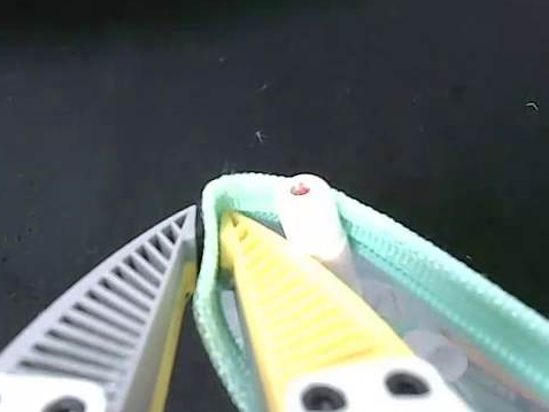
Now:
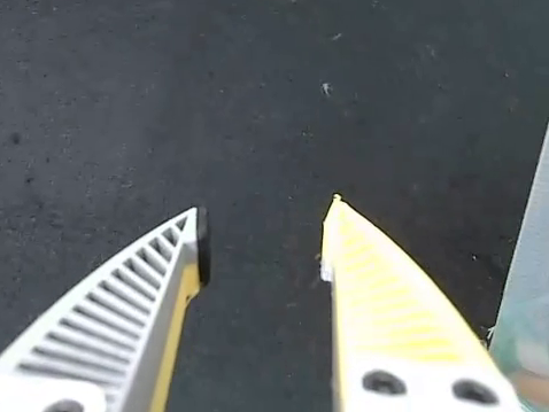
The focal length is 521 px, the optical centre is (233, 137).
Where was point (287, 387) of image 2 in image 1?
hidden
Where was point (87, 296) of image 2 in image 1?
on the gripper
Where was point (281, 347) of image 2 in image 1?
hidden
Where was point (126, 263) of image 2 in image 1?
on the gripper
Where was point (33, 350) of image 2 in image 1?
on the gripper
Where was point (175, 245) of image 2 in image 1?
on the gripper
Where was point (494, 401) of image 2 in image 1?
on the gripper
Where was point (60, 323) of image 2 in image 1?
on the gripper
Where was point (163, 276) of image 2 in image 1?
on the gripper
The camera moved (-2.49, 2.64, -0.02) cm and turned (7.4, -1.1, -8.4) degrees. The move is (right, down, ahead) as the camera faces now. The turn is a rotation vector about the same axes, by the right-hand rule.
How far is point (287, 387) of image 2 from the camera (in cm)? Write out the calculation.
In image 1: hidden, so can't triangulate
Estimated depth: about 24.0 cm
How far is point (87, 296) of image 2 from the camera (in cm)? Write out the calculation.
In image 1: it moves with the camera, so can't triangulate
Estimated depth: about 9.6 cm
